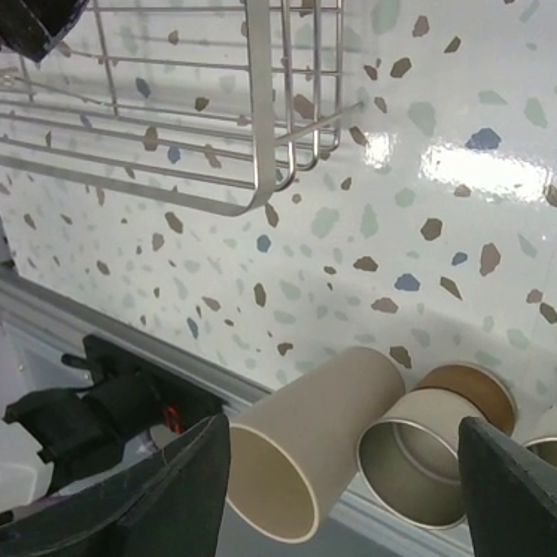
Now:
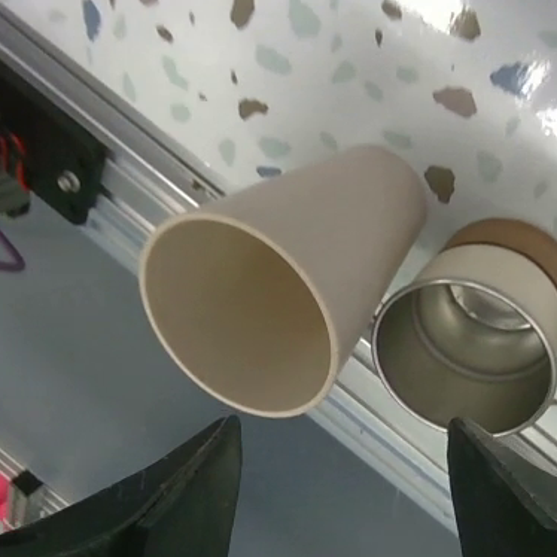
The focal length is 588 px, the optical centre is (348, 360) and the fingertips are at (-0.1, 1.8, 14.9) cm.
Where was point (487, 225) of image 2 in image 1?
[433, 373]
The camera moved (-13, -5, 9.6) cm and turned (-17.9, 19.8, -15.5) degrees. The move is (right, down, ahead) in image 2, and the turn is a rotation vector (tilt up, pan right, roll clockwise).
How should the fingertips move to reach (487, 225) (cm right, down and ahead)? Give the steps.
In image 1: (433, 373)
Lens distortion: small
Without the rotation = (433, 373) rotated by (17.9, -19.8, 15.5) degrees = (247, 179)
Parallax in x = 247 − 487 = -240 px
Pixels from centre = 247 − 348 = -101 px
Depth = (focal length × move right − pixels from centre × move ahead) / parallax = (588 × (-13) − (-101) × 9.6) / (-240) = (-7644 − (-969.6)) / (-240) = -6674.4 / (-240) = 27.8 cm
Right of the camera = (x − centre x) × depth / focal length = (487 − 348) × 27.8 / 588 = 6.6 cm
Down from the camera = (y − centre y) × depth / focal length = (225 − 360) × 27.8 / 588 = -6.4 cm
From the fingertips = (right, down, depth) − fingertips = (6.6, -6.4, 27.8) − (-0.1, 1.8, 14.9) = (6.7, -8.2, 12.9) cm
Would the fingertips close on that exact spot? no
